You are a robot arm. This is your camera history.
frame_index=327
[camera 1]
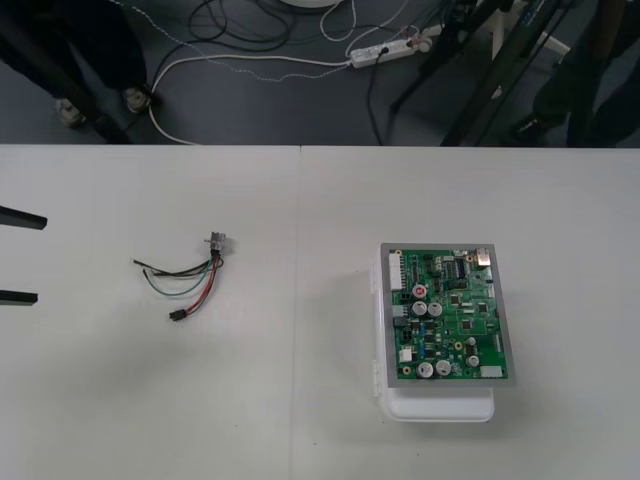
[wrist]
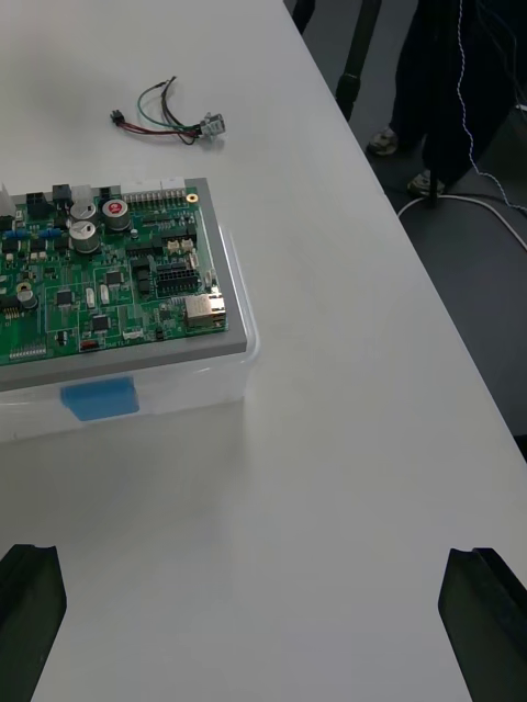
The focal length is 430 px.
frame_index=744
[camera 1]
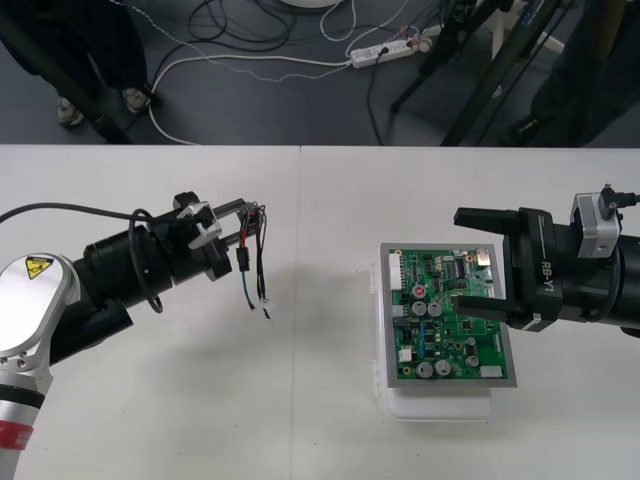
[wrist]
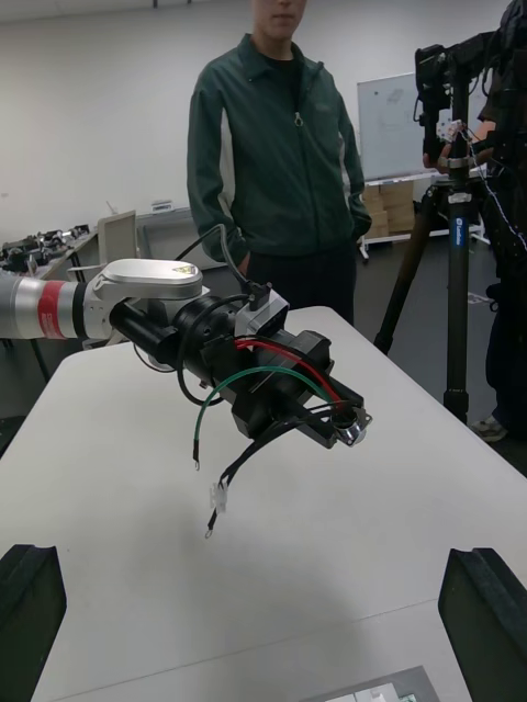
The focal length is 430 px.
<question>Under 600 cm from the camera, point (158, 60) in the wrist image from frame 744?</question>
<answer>Yes.</answer>
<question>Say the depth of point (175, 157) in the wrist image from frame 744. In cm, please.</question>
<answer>432.6</answer>
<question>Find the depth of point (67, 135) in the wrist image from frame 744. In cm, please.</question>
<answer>413.5</answer>
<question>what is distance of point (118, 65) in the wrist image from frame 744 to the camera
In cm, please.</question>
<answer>401.0</answer>
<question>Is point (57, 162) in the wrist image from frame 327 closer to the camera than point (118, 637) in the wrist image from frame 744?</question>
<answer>No.</answer>
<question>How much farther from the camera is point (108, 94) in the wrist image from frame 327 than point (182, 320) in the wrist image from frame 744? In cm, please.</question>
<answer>20.5</answer>
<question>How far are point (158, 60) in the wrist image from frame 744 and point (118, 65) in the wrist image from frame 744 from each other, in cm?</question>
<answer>37.3</answer>
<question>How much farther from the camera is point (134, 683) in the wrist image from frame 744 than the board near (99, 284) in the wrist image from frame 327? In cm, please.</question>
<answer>6.0</answer>
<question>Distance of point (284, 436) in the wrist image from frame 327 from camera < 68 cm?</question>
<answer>Yes.</answer>
